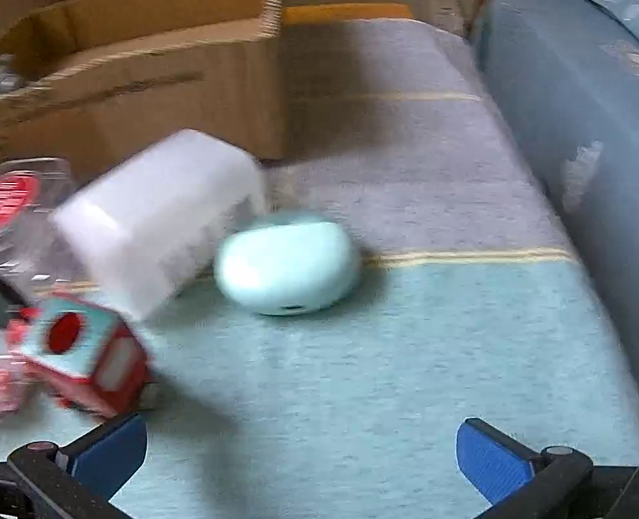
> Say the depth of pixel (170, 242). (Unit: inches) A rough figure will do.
8 in.
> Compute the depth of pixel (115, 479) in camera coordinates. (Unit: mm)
103 mm.
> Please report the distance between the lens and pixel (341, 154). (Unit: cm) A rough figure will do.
28 cm.
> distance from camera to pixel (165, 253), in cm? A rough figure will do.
19 cm.
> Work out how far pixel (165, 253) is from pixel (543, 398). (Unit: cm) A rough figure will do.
16 cm.
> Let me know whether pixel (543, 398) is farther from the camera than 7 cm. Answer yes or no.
Yes.
